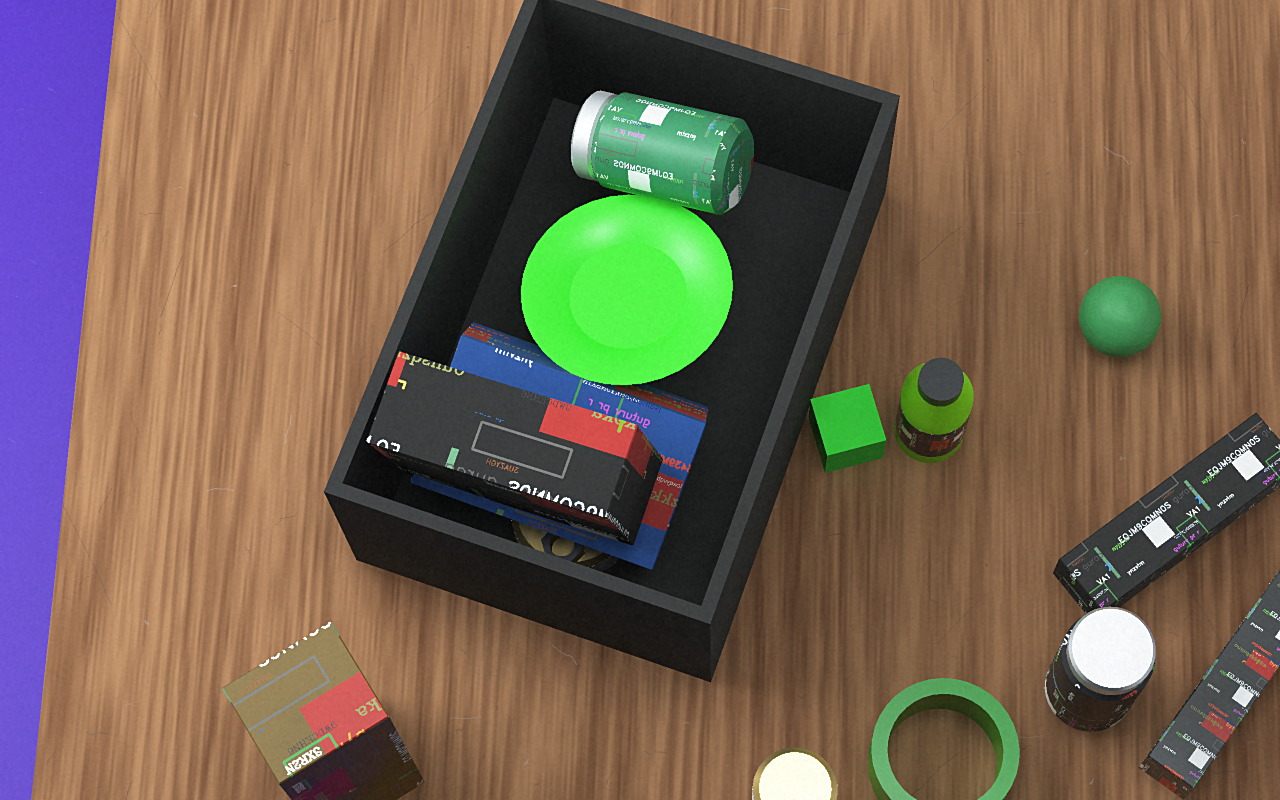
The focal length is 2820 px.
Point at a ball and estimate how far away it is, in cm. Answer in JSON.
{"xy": [1120, 316], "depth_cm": 193.3}
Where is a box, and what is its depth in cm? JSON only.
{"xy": [1173, 518], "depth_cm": 190.3}
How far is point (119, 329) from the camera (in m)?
2.01
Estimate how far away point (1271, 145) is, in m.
2.03
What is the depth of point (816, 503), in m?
1.95
